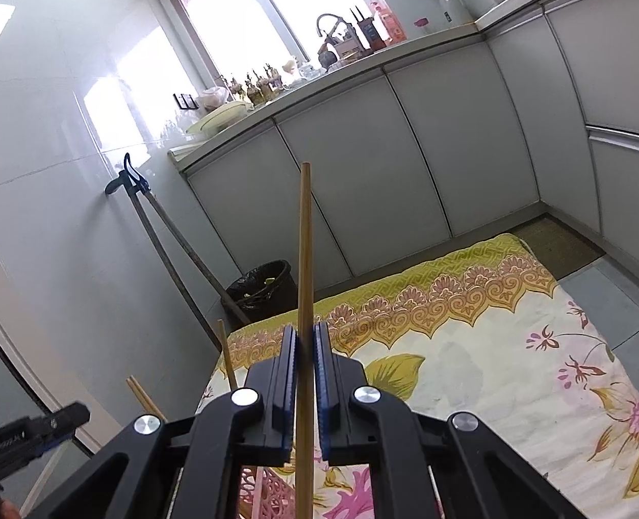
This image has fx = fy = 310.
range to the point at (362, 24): 121.1 cm
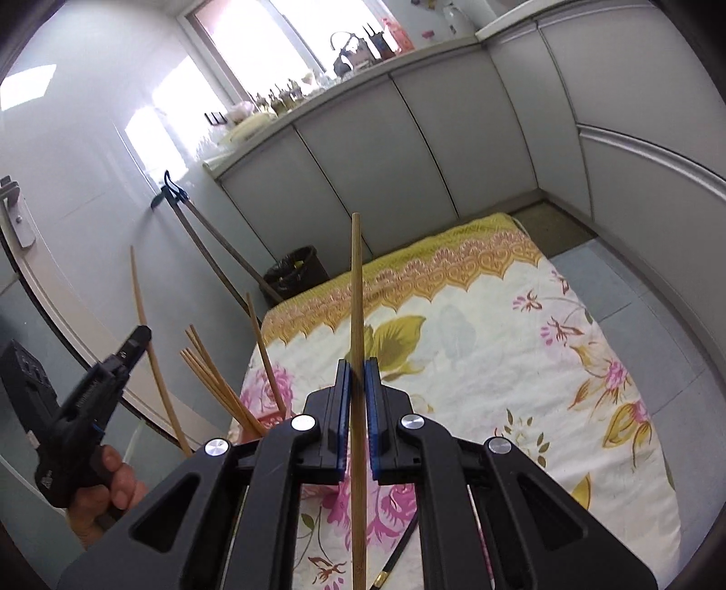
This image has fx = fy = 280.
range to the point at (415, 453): 7.0 cm
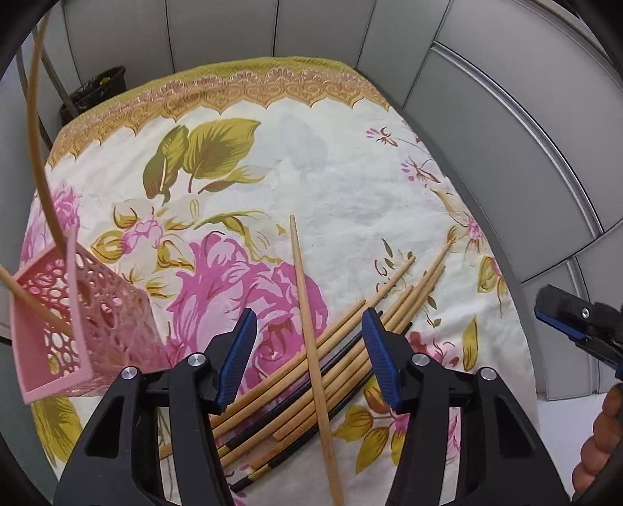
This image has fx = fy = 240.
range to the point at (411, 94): 66.3 cm
